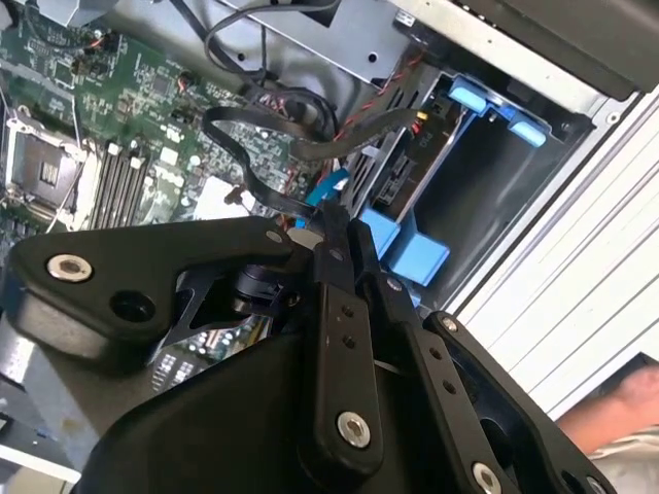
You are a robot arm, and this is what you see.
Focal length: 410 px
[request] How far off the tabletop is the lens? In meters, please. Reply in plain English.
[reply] The lens's height over the tabletop is 0.337 m.
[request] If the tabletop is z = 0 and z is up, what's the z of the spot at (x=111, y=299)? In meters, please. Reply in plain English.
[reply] Relative to the tabletop, the height of the spot at (x=111, y=299) is 0.283 m.
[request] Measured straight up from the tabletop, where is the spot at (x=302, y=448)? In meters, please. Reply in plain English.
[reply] Measured up from the tabletop, the spot at (x=302, y=448) is at 0.296 m.
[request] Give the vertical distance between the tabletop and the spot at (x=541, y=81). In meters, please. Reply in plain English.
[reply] Measured up from the tabletop, the spot at (x=541, y=81) is at 0.157 m.
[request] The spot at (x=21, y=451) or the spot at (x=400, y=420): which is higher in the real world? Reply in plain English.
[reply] The one that's higher is the spot at (x=400, y=420).
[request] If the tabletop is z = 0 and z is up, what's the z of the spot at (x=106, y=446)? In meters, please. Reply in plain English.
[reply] The spot at (x=106, y=446) is 0.304 m above the tabletop.
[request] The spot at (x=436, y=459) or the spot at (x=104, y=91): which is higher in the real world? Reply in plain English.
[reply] The one that's higher is the spot at (x=436, y=459).
